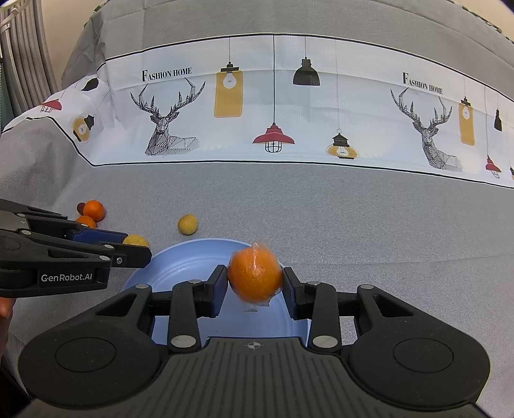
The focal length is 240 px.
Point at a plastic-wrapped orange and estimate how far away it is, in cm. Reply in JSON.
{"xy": [254, 272], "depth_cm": 13.1}
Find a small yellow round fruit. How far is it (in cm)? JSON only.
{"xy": [188, 224], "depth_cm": 31.4}
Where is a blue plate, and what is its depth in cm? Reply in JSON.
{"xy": [193, 258], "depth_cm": 27.6}
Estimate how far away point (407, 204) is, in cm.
34.2
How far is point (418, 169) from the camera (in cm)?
40.9
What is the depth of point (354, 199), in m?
0.354
